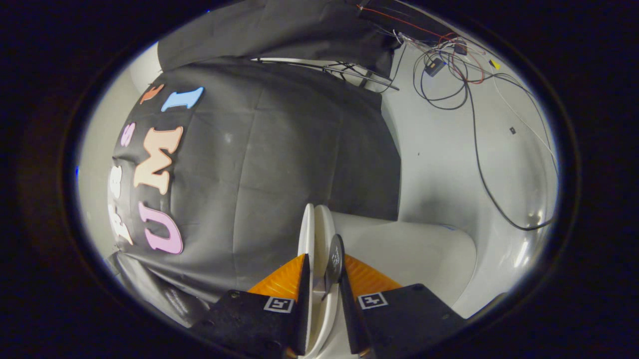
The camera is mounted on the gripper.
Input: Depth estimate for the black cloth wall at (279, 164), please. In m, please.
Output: Roughly 0.534 metres.
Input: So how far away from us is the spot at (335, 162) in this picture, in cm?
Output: Roughly 56.6 centimetres.
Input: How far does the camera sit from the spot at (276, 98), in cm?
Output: Roughly 52.9 centimetres.
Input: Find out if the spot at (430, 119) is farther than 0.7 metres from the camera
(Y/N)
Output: N.
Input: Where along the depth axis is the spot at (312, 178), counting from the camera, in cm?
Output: Roughly 55.2 centimetres.
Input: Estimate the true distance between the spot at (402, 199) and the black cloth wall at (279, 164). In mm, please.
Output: Roughly 473 millimetres.
